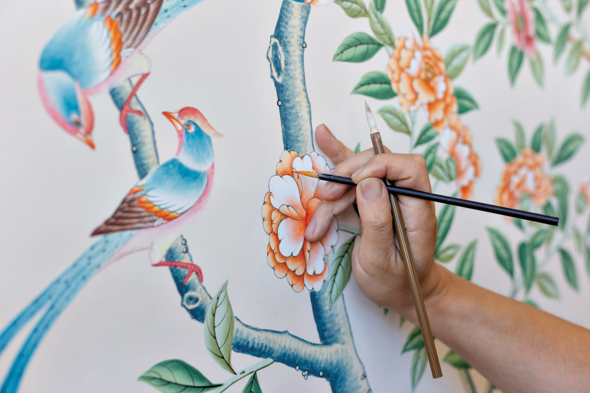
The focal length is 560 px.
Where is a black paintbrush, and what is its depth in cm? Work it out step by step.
Location: (446, 199)
Opposite edges: (297, 173), (557, 222)
Size in the image = √((557 − 297)² + (222 − 173)²) = 265 px
Real size ≈ 18.0 cm
Depth = focal length × real size ÷ size in the image = 560 × 18.0 ÷ 265 = 38.0 cm
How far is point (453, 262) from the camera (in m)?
0.529
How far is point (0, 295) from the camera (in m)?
0.290
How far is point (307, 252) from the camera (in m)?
0.407
